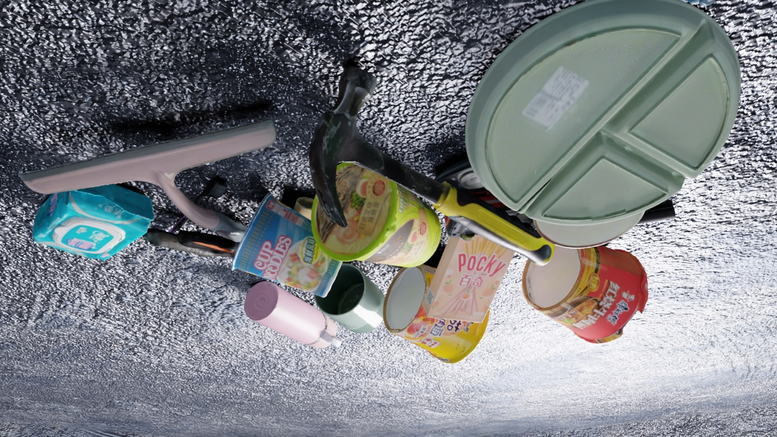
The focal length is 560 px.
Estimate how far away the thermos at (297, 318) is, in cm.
93.7
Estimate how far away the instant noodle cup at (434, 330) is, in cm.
82.7
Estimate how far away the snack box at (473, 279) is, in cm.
72.4
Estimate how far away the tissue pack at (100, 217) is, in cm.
64.1
